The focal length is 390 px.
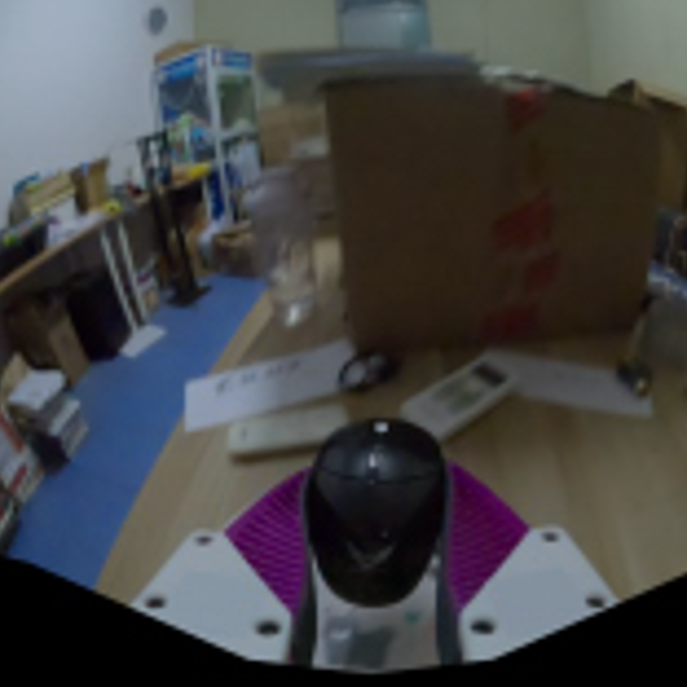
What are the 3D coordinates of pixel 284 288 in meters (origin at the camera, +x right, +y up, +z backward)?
(-0.085, 0.078, -0.540)

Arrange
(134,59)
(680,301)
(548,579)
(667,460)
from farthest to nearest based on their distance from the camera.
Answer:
(134,59), (680,301), (667,460), (548,579)

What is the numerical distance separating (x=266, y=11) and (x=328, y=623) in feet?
14.609

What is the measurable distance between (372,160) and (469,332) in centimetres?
23.3

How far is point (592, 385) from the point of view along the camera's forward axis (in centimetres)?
37.3

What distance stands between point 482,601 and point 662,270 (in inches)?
30.99

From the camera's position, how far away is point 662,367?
370mm

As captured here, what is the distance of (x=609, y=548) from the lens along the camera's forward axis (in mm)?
214

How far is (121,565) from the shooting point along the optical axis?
0.251 m

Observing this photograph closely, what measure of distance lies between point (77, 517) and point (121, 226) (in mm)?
1719

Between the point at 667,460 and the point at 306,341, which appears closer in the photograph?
the point at 667,460

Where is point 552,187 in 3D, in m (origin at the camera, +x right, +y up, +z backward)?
(0.221, 0.165, -0.342)

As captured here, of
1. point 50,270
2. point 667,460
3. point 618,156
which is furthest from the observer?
point 50,270

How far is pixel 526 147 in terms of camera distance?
321 millimetres

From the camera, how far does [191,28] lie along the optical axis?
9.285 feet

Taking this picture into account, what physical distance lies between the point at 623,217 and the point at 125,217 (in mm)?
2958

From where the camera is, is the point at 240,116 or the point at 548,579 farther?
the point at 240,116

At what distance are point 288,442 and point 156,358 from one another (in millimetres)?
1798

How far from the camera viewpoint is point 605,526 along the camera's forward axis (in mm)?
233

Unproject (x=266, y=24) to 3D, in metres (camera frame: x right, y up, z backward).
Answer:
(-0.866, 3.215, -2.833)

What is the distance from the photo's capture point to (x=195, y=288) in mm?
2509

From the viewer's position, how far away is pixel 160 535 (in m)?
0.284

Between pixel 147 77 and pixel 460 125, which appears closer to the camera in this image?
pixel 460 125
